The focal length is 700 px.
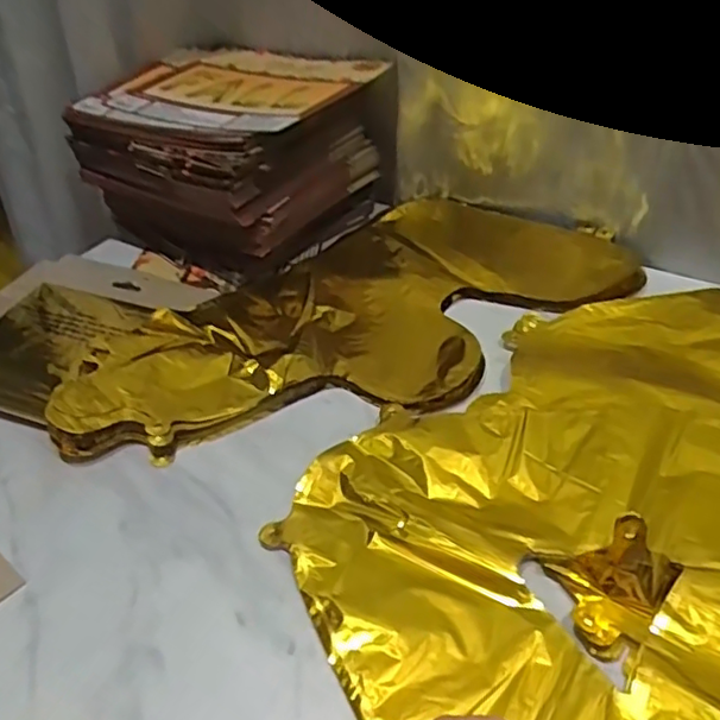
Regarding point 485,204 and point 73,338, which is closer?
point 73,338

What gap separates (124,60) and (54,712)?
52.4 centimetres

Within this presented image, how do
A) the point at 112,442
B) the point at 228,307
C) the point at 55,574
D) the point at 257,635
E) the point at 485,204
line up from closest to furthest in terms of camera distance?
the point at 257,635
the point at 55,574
the point at 112,442
the point at 228,307
the point at 485,204

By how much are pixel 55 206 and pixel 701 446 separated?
586 millimetres

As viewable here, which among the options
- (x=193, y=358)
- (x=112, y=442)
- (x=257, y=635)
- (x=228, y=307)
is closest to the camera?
(x=257, y=635)

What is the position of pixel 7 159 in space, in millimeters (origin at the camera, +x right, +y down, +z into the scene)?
(-340, -193, 675)

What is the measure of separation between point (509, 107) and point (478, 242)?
13.2 centimetres

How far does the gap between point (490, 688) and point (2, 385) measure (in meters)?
0.446

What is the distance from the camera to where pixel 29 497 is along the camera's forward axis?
16.74 inches

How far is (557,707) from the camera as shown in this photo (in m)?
0.300

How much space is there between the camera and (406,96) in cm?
59.1

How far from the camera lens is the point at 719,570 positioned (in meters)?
0.335

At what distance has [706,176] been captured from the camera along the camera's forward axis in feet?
1.615

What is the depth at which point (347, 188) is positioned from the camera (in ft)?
1.979

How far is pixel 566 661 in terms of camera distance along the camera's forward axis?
31.3 cm

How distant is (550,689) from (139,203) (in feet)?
1.646

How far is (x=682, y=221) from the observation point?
518 mm

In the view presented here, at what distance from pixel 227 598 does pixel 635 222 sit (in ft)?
1.403

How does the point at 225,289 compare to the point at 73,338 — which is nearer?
the point at 73,338

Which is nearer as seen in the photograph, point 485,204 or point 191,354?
point 191,354

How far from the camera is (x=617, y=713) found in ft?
0.964

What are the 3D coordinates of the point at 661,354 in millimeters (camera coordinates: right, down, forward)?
(199, -4, 463)

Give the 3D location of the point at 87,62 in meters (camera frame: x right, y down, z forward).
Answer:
(-0.234, -0.255, 0.600)
